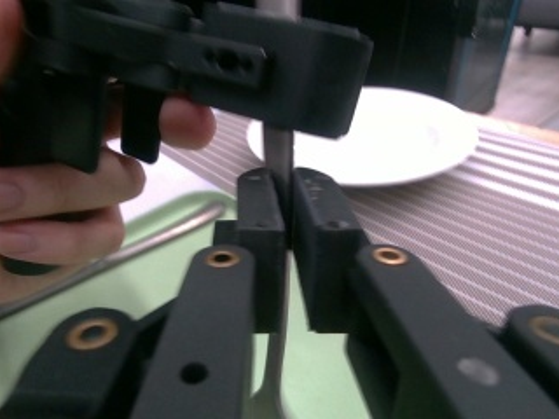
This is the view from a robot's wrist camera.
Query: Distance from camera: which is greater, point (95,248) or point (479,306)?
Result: point (479,306)
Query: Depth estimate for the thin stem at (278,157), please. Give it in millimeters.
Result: 99 mm
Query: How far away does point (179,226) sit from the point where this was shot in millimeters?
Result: 306 mm
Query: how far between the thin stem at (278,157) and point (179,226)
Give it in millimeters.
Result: 224 mm
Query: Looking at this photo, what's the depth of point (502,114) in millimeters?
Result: 2104 mm
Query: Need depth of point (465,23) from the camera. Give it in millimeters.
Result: 1331 mm
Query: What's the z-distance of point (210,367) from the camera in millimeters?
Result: 48 mm
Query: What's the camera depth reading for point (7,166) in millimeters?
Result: 127 mm
